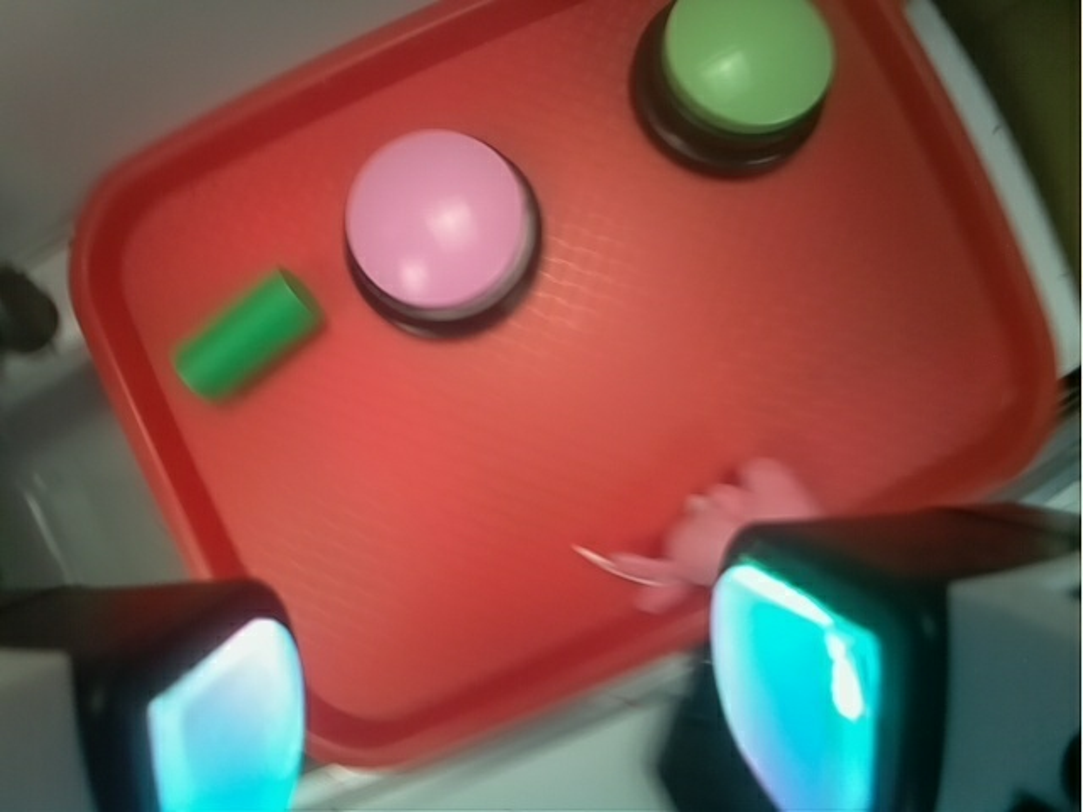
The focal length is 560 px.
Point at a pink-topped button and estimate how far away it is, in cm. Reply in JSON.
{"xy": [440, 229], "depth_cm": 21.2}
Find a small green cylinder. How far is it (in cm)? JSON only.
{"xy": [247, 335], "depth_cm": 23.7}
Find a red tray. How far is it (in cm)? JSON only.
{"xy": [559, 423], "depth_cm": 25.6}
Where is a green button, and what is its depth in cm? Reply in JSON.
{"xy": [740, 76], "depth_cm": 21.4}
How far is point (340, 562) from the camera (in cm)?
25.9
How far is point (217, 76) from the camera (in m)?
0.237
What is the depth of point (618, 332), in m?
0.255
